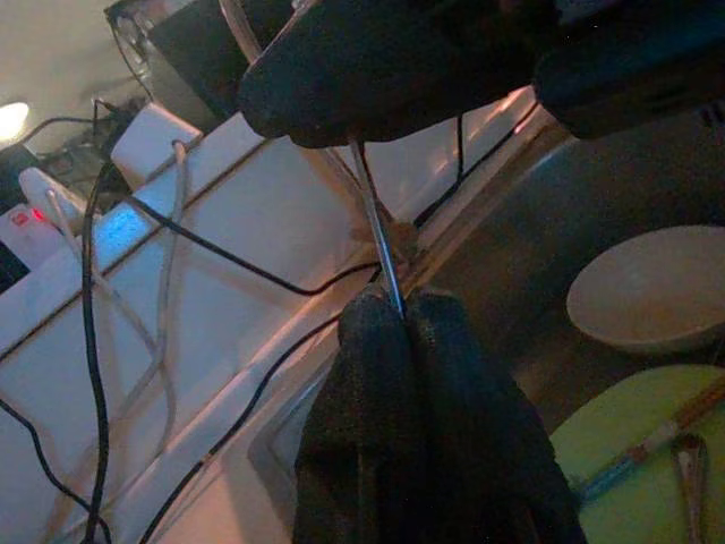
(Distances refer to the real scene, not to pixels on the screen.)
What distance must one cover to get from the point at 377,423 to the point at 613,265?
19.01 inches

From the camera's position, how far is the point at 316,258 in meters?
0.512

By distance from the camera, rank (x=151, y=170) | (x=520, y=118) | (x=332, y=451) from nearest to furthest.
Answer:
1. (x=332, y=451)
2. (x=151, y=170)
3. (x=520, y=118)

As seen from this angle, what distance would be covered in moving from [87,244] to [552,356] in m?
0.444

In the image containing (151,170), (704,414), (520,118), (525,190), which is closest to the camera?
(704,414)

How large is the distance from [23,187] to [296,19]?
42.6cm

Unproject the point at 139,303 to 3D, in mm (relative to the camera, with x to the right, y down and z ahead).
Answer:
(-209, 25, 428)

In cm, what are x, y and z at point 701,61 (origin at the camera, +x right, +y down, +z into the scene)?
(4.8, -3.1, 6.5)

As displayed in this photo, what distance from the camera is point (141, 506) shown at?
0.421 metres

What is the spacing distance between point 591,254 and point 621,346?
0.459ft

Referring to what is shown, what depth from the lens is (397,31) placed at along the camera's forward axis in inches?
2.96

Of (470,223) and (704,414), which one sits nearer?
(704,414)

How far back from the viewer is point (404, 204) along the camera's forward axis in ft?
1.878

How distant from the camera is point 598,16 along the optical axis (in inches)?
2.57

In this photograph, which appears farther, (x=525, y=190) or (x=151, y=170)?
(x=525, y=190)

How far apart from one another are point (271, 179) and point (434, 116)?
0.408 metres

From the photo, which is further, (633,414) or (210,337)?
(210,337)

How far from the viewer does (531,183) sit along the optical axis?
19.61 inches

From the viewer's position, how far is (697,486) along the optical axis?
30.3 cm

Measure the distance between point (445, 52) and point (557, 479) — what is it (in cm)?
6.6

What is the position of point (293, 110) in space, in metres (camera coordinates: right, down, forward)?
(-0.015, -0.036, 0.099)

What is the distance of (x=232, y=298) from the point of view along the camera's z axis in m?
0.470

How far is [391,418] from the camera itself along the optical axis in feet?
0.204
